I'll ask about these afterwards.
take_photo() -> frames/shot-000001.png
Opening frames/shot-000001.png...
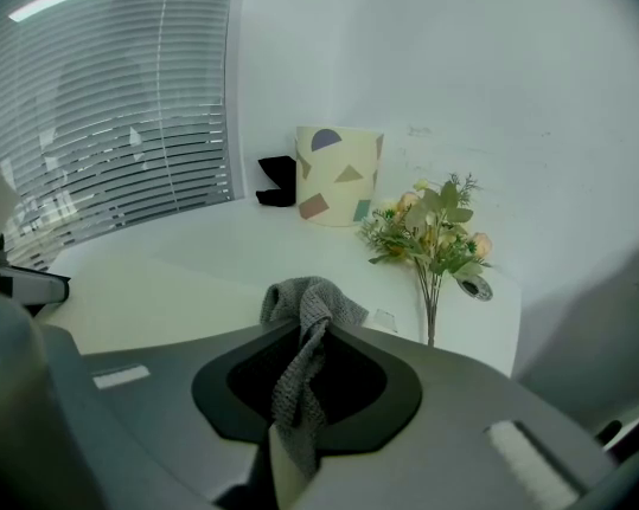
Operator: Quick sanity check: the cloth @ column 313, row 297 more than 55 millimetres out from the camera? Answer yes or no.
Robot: yes
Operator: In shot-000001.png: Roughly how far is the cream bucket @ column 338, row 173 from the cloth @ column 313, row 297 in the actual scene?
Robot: 245 millimetres
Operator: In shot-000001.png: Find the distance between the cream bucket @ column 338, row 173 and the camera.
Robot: 287 millimetres
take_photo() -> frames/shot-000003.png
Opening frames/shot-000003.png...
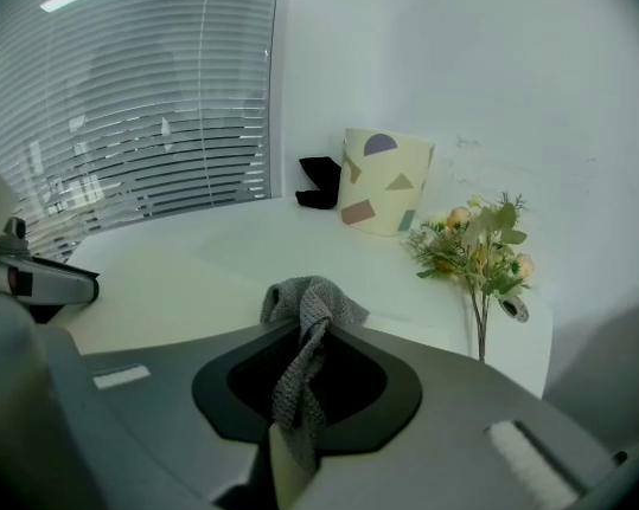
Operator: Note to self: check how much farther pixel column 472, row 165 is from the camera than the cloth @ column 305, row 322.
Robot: 166 millimetres
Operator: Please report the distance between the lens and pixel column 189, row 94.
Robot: 233 millimetres
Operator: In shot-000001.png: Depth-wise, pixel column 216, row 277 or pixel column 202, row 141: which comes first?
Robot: pixel column 216, row 277
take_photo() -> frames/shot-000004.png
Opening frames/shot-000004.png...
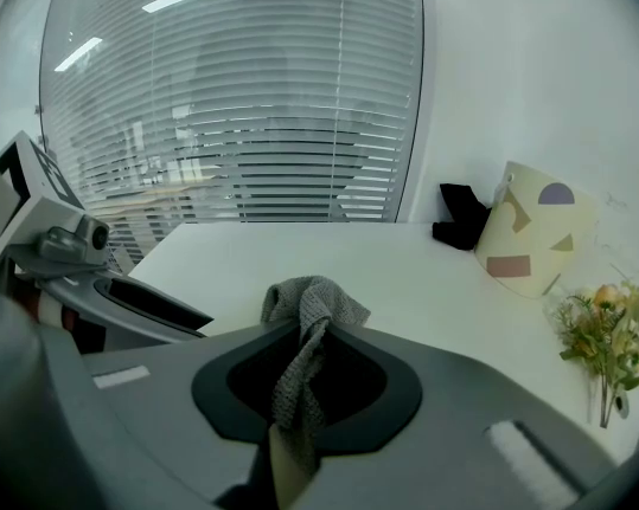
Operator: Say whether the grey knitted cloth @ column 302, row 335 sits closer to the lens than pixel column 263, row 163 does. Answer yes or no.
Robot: yes
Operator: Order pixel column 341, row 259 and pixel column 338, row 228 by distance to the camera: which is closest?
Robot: pixel column 341, row 259
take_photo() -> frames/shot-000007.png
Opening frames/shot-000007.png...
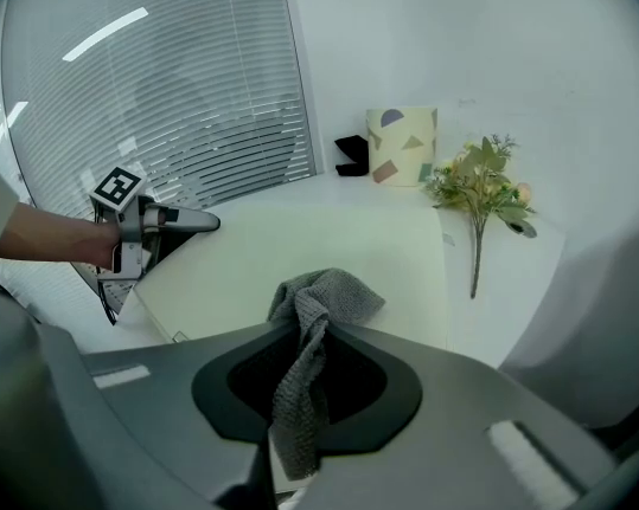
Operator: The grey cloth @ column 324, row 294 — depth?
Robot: 114 millimetres
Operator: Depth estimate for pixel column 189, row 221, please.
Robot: 209 millimetres
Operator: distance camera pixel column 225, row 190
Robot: 514 millimetres
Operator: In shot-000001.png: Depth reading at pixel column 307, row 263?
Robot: 262 millimetres
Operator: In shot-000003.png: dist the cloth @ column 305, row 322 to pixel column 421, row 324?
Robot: 159 millimetres
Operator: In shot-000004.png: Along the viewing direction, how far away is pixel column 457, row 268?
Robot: 262 millimetres
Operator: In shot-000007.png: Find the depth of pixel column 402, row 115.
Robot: 289 millimetres
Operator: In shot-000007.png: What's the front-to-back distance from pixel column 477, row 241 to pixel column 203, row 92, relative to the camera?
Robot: 110 millimetres
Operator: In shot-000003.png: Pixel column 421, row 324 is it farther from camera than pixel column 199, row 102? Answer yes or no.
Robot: no
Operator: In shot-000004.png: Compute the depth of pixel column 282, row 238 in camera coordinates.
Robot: 320 millimetres
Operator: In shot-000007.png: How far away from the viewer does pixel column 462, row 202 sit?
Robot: 277 millimetres
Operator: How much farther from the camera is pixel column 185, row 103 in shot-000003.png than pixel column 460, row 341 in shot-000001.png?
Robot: 76 millimetres
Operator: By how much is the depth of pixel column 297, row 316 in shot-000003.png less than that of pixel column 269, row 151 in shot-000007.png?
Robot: 383 millimetres
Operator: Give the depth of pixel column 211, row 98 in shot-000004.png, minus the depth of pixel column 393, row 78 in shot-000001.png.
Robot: -35 millimetres
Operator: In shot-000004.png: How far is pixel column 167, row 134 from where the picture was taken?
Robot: 252 millimetres
